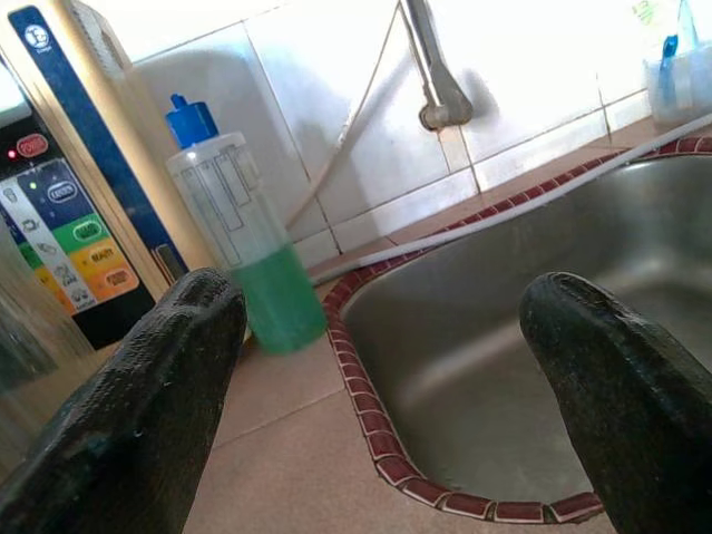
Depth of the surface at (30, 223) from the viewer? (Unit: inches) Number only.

12.3

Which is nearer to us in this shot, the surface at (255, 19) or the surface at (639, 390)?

surface at (639, 390)

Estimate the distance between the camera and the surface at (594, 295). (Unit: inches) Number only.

3.2

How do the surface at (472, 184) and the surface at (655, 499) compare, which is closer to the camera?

surface at (655, 499)

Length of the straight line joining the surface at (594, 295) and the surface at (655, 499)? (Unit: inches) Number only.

1.3

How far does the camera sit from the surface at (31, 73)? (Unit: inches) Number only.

11.3

